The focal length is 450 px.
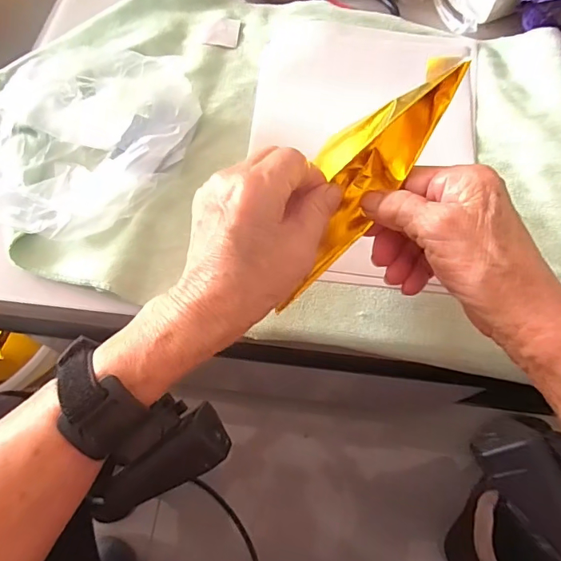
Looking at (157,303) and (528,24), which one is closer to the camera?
(157,303)

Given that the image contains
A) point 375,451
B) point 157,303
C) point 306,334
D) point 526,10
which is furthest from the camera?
point 375,451

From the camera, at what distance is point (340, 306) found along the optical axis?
333 mm

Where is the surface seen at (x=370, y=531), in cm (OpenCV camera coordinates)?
(21.1, 59.9, 115.1)

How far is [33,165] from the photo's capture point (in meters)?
0.354

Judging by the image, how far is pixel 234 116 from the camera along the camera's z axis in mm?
404

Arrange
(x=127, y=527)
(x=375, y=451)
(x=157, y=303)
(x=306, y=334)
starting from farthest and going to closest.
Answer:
(x=375, y=451) > (x=127, y=527) > (x=306, y=334) > (x=157, y=303)

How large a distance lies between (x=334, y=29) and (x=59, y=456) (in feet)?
1.424

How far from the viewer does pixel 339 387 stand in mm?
1263

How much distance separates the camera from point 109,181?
349 millimetres

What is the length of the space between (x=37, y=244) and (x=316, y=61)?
0.995 feet

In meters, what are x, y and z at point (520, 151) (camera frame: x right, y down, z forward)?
(0.198, -0.108, 0.379)

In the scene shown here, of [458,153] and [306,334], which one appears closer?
[306,334]

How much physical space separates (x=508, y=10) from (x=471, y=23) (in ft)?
0.113

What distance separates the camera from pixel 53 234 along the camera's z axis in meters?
0.324

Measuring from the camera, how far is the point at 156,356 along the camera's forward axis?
0.221 metres

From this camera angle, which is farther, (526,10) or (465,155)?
(526,10)

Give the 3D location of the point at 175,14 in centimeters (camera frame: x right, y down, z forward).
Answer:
(-11.5, -29.1, 45.8)

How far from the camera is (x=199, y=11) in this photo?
1.514 feet

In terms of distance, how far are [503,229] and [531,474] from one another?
0.394 feet

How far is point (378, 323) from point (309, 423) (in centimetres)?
102.1

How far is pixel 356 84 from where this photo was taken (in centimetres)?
40.8

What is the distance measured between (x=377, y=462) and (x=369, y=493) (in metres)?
0.076
